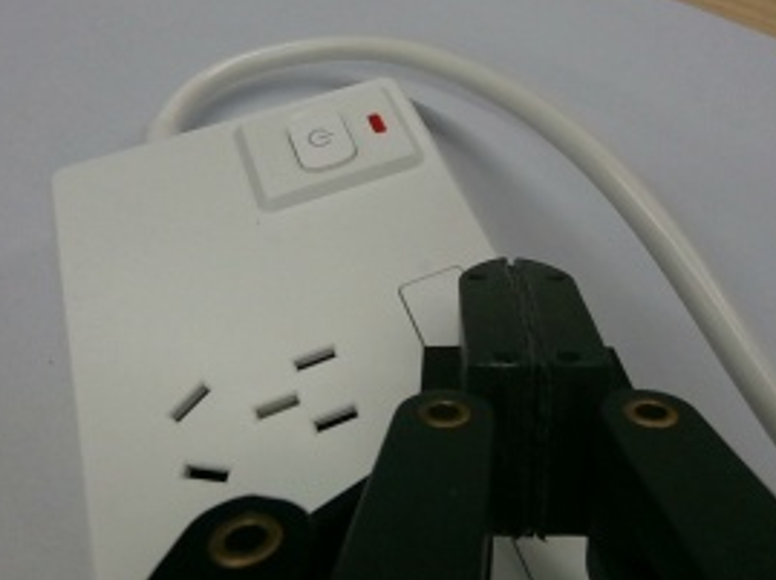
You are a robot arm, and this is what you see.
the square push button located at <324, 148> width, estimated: 13 millimeters.
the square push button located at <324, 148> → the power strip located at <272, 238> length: 25 millimeters.
